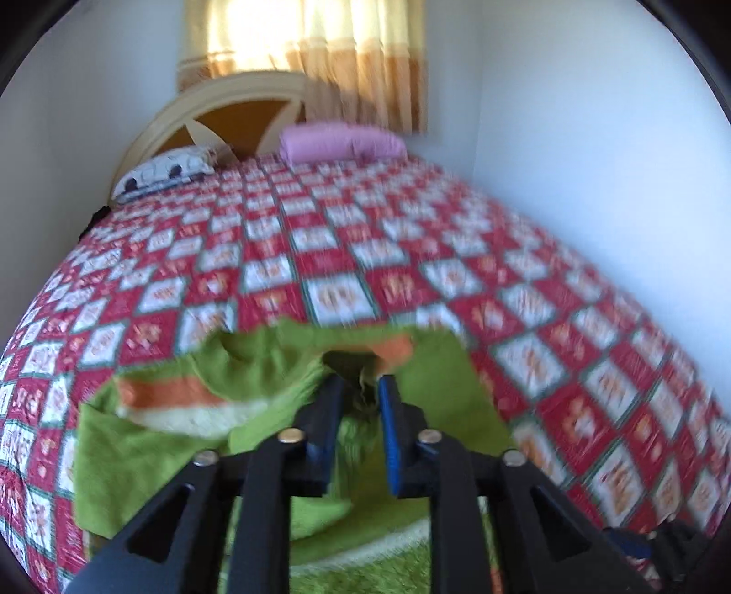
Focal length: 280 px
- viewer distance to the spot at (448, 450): 66 mm
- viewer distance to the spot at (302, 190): 763 mm
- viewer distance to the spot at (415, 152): 1641 mm
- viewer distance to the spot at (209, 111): 1074 mm
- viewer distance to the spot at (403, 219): 595 mm
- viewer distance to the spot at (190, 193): 852 mm
